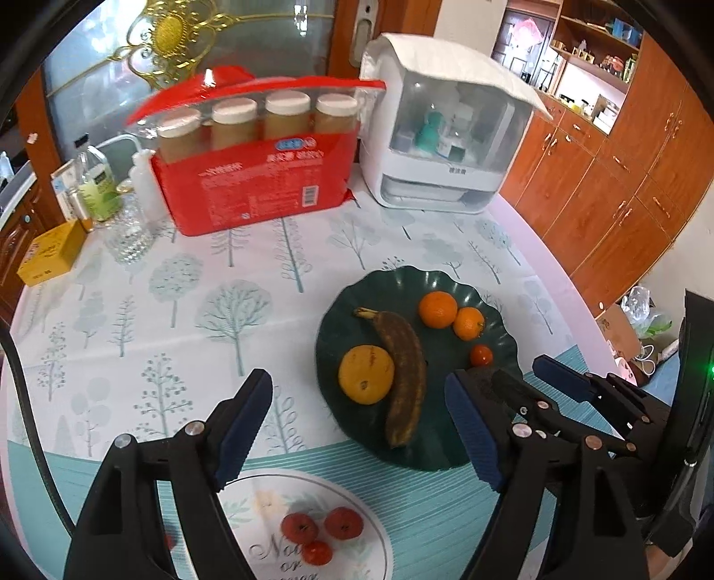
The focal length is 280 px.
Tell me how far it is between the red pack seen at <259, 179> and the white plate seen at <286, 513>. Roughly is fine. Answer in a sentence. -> In the real scene, the red pack seen at <259, 179> and the white plate seen at <286, 513> are separated by 389 mm, point to point.
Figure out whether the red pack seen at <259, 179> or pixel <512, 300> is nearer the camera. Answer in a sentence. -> Of pixel <512, 300> and the red pack seen at <259, 179>, the camera is closer to the red pack seen at <259, 179>.
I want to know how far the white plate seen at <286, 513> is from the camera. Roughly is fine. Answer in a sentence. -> The camera sees the white plate seen at <286, 513> at a depth of 194 mm.
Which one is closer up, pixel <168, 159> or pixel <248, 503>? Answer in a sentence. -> Pixel <168, 159> and pixel <248, 503> differ in depth, and the closer of them is pixel <248, 503>.
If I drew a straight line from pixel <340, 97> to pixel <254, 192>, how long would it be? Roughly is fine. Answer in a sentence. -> The straight-line distance between pixel <340, 97> and pixel <254, 192> is 176 mm.
